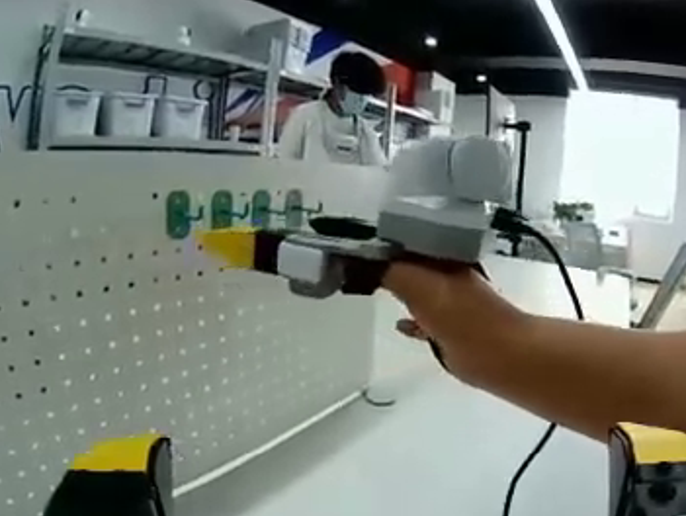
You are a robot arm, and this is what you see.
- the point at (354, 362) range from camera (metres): 0.65
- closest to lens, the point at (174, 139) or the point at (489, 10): point at (174, 139)
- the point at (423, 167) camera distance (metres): 0.23
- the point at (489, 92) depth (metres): 1.90
